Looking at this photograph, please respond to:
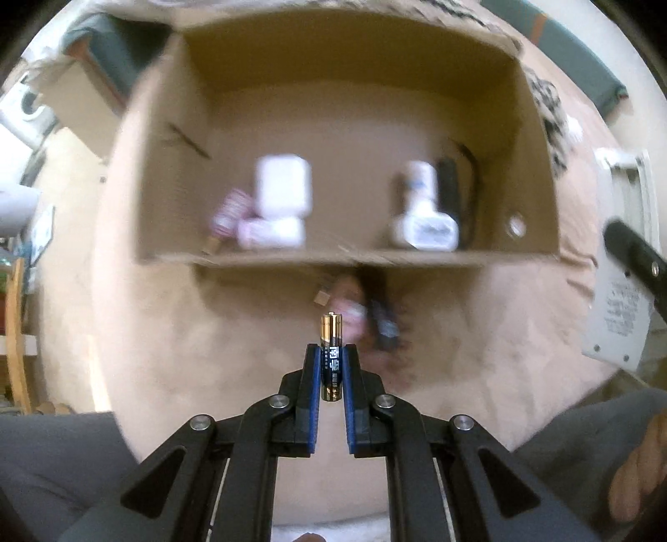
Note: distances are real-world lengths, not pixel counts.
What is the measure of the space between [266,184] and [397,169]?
4.97 inches

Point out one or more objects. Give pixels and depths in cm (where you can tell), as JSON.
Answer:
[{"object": "black cylinder", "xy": [450, 196], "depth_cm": 22.1}, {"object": "white case", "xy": [284, 188], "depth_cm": 20.7}, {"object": "white charger", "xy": [425, 229], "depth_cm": 19.7}, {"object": "open cardboard box", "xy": [538, 159]}, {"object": "pill bottle", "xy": [271, 234], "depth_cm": 20.5}]

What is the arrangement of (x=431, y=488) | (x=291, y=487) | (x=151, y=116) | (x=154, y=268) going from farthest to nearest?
(x=154, y=268), (x=291, y=487), (x=151, y=116), (x=431, y=488)

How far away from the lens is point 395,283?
0.721 ft

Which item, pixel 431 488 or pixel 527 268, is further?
pixel 527 268

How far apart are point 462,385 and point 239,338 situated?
0.207 metres

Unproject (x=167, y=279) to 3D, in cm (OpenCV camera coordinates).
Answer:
(-15.5, -0.4, 21.0)

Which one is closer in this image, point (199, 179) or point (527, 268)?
point (199, 179)

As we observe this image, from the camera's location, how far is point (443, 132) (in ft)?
0.741

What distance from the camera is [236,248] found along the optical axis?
0.214 meters

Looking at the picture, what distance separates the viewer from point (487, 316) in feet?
0.718

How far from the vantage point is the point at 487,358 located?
0.211 metres

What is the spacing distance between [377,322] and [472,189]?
0.589ft

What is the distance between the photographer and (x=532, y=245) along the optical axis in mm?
180

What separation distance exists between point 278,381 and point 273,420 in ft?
0.451

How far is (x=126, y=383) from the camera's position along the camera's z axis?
0.616ft

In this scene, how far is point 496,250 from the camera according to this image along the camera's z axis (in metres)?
0.232

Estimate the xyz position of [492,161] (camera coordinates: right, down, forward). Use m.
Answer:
(0.177, -0.135, 0.217)
